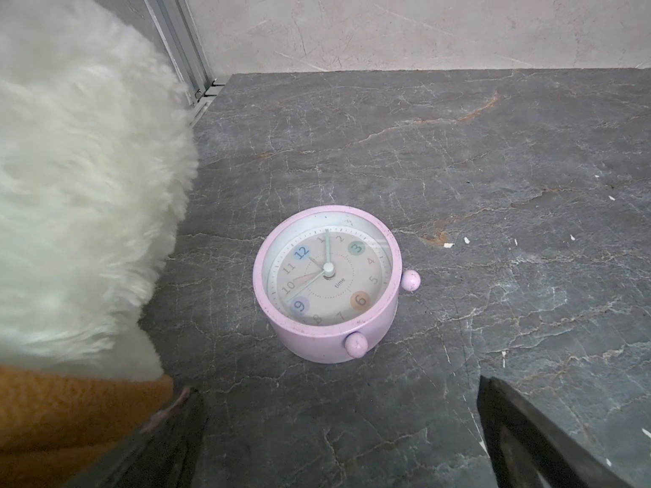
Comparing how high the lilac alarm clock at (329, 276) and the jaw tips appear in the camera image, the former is higher.
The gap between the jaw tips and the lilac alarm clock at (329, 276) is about 80mm.
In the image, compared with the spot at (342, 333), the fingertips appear lower.
